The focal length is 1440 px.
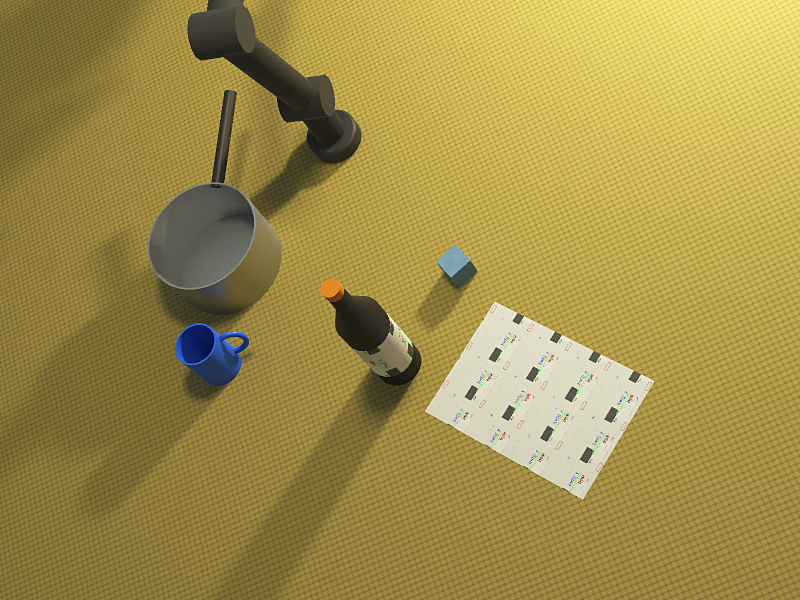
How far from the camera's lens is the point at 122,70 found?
2774 mm

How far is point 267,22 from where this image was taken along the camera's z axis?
2.701 meters

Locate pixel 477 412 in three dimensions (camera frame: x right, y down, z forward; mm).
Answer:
(121, 175, 2235)

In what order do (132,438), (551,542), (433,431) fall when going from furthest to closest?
1. (132,438)
2. (433,431)
3. (551,542)

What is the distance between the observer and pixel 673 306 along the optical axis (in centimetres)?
219.8

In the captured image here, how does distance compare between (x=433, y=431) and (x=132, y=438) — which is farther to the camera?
(x=132, y=438)

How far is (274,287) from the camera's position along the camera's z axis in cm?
245.5

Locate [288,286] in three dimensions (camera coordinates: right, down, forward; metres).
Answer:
(-0.190, -0.023, 2.446)

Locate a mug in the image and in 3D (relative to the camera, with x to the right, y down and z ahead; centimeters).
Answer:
(210, 353), at (-30.7, 8.7, 232.6)

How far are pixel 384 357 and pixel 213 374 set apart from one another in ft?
1.086

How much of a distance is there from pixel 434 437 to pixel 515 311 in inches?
9.42

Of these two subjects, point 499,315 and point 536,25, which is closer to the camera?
point 499,315

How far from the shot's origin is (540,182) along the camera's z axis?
2.364 m

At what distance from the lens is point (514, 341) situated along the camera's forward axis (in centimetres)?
226.3

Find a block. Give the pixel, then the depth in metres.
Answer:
(456, 266), 2.305 metres

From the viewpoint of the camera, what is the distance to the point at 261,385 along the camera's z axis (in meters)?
2.385

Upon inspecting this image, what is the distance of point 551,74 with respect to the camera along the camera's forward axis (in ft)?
8.014

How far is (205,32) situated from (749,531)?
41.59 inches

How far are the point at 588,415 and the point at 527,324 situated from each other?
0.610 feet
